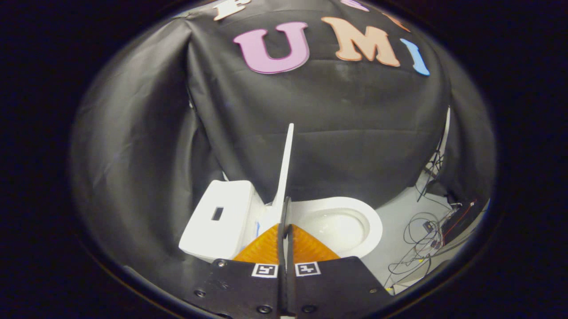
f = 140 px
Prompt: Does the surface at (321, 61) or the black cloth wall located at (346, 133) sit farther from the camera?
Response: the black cloth wall located at (346, 133)

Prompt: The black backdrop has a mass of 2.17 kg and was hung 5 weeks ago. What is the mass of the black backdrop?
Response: 2.17 kg

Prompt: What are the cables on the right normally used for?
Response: They are normally used to carry power or signals between devices.

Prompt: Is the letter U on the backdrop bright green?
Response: No, the letter U is purple.

Prompt: Please tell me the depth of the surface at (323, 95) as seen from the camera. I need it in cm.
Response: around 52.0 centimetres

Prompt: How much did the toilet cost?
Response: The photo can't show that.

